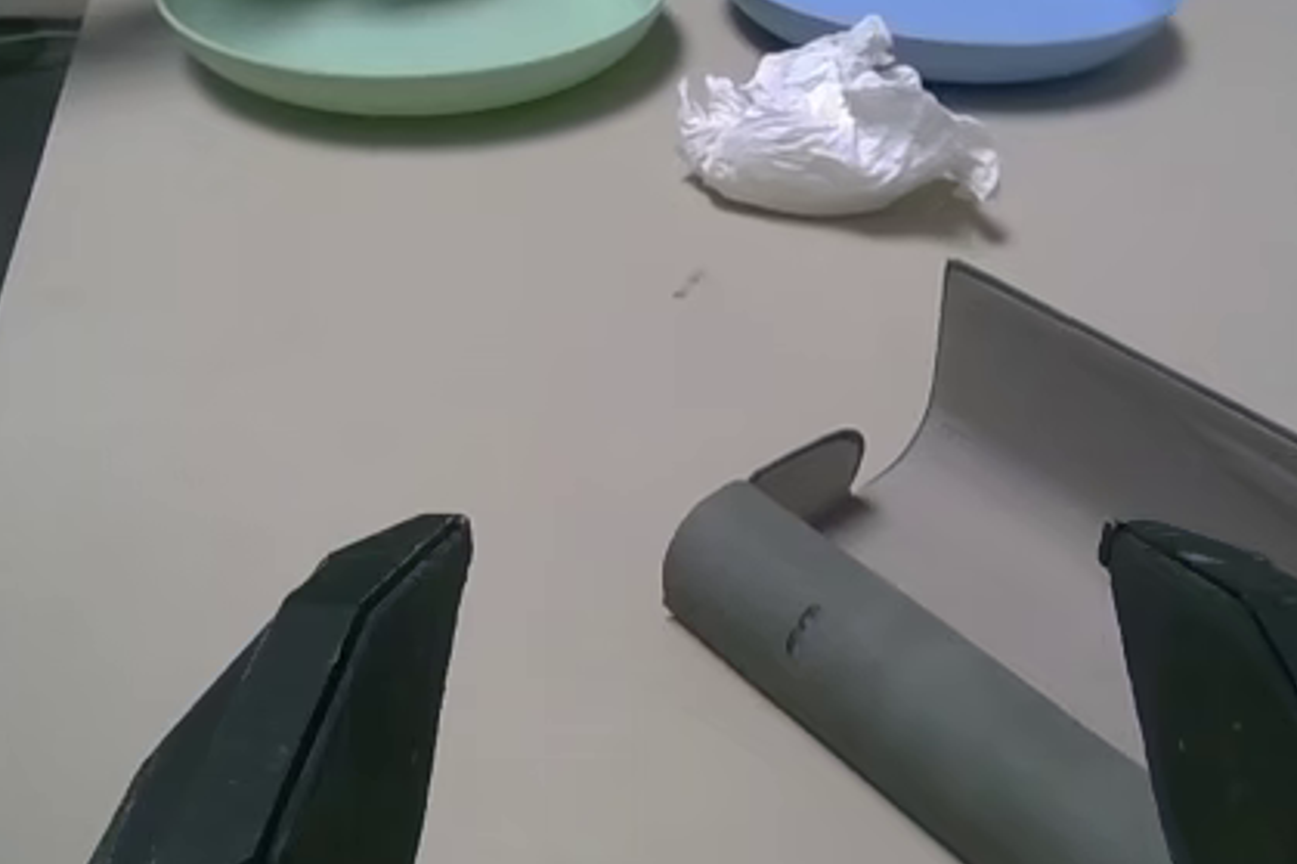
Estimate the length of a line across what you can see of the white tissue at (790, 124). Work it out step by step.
Physical size ≈ 7.9 cm
Endpoints: (683, 137), (941, 106)
Size in the image = sqrt((941 - 683)^2 + (137 - 106)^2) = 260 px
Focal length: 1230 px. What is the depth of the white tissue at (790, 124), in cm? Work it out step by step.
Distance from the camera = focal length * physical size / size in the image = 1230 * 7.9 / 260 = 37.4 cm
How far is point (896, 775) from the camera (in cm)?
21.3
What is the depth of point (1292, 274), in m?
0.365
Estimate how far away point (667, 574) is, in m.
0.245
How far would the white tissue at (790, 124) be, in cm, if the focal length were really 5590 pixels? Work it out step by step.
Distance from the camera = focal length * physical size / size in the image = 5590 * 7.9 / 260 = 169.8 cm
